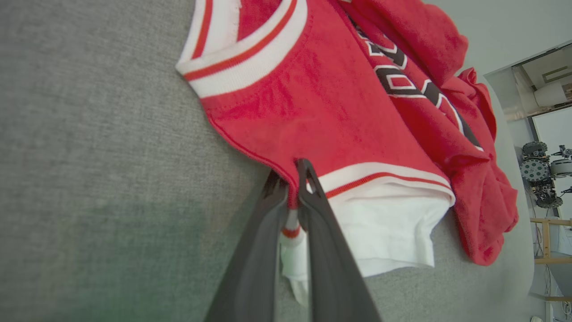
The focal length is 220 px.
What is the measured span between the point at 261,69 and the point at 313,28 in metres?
0.05

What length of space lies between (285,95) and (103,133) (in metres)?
0.08

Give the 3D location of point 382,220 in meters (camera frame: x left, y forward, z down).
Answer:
(-0.061, 0.135, 0.042)

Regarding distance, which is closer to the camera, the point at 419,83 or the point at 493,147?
the point at 419,83

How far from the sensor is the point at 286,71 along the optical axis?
122mm

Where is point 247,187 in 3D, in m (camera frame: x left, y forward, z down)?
(0.018, 0.103, 0.016)

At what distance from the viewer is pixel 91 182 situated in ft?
0.24

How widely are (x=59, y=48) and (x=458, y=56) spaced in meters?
0.23

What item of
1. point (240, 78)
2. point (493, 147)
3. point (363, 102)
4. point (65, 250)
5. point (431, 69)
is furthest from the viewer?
point (493, 147)

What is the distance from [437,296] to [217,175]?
209 millimetres

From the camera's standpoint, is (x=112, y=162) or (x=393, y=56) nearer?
(x=112, y=162)

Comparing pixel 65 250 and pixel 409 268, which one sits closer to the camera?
pixel 65 250

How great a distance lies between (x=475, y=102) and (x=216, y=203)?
0.30m

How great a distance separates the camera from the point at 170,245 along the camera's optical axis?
0.08m

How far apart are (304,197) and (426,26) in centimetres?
15.5

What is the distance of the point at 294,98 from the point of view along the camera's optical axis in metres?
0.12

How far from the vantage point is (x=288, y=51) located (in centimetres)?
12.2

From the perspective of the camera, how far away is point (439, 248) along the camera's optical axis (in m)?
0.18

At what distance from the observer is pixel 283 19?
11.8 cm

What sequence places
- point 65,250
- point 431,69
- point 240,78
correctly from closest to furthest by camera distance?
point 65,250 < point 240,78 < point 431,69

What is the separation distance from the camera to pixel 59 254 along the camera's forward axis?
66 millimetres

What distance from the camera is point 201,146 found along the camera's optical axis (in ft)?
0.31

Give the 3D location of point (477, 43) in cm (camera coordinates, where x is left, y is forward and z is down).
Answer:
(-67.1, 72.8, -38.3)
